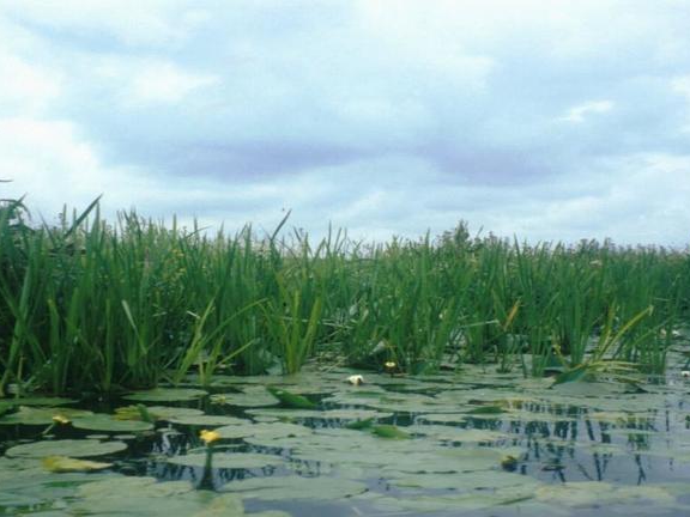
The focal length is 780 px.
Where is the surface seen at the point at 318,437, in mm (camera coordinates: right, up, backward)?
(-69, -450, -1965)

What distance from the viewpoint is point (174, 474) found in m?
1.61

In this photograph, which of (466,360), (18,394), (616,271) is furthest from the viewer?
(616,271)

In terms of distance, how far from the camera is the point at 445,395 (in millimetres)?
2697

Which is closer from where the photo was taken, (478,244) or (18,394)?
(18,394)

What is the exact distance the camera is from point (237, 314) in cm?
287

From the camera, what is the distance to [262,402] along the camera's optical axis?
247 centimetres

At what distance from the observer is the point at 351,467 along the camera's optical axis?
1.67 metres

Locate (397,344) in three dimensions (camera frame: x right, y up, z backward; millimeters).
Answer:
(222, -368, -3375)

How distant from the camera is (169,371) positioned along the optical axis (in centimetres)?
296

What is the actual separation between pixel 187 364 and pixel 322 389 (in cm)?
49

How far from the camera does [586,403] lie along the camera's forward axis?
255cm

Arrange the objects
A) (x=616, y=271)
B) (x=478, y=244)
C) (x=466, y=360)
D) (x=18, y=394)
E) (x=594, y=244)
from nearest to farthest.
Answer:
1. (x=18, y=394)
2. (x=466, y=360)
3. (x=616, y=271)
4. (x=478, y=244)
5. (x=594, y=244)

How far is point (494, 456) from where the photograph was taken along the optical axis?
176cm

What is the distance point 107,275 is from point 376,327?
4.24ft

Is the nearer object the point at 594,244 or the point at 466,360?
the point at 466,360

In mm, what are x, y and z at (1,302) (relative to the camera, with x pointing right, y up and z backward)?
(-1198, -153, -2668)

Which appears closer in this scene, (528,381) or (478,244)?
(528,381)

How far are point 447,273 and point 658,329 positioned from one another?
3.83ft

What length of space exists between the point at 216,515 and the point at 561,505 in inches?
24.5

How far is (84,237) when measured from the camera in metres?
3.06

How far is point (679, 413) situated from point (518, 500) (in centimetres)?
121

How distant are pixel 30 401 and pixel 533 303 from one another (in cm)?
216
